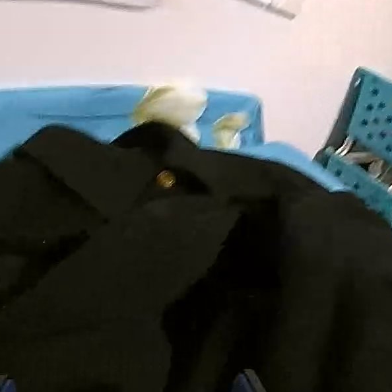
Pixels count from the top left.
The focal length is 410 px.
How much farther into the scene does the surface at (216, 118) lie than the surface at (148, 135), in m? Leave out the unit. 0.206
Estimate the distance that separates the surface at (4, 200) and the surface at (292, 60). Give it in m. Leave out the unit. 0.539
How much distance separates the camera from the surface at (170, 6), in m? Leave out the unit. 0.410
Distance of the surface at (4, 200) from the lens, in m? Leave out the unit. 0.239
